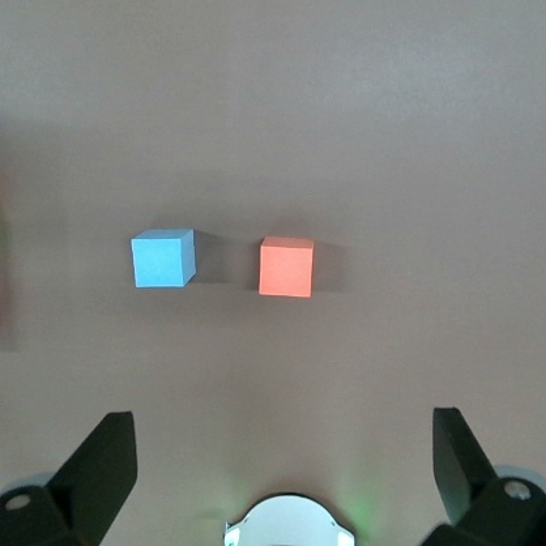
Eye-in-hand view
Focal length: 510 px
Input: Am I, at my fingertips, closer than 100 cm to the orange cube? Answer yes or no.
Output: Yes.
